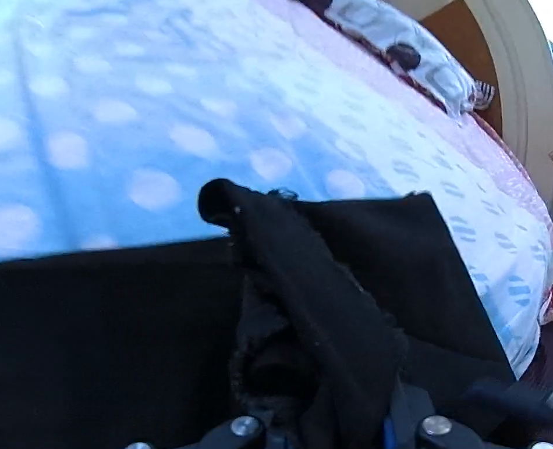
- I want to know how far the black pants at pixel (61, 335) is from the camera. In cm, please. No need to be exact.
- Maybe 12 cm.
- Say the depth of point (171, 145). In cm, please. No need to be exact.
- The depth is 22 cm.
- Is the distance from the camera to point (438, 145) smaller than the distance from the camera to point (506, 316)? (yes/no)
- no
- From where the camera is, is point (539, 208) the more distant one compared to point (403, 391)? (yes/no)
- yes
- Point (63, 370) — depth (cm)? No need to be exact.
- Roughly 11 cm from the viewpoint.
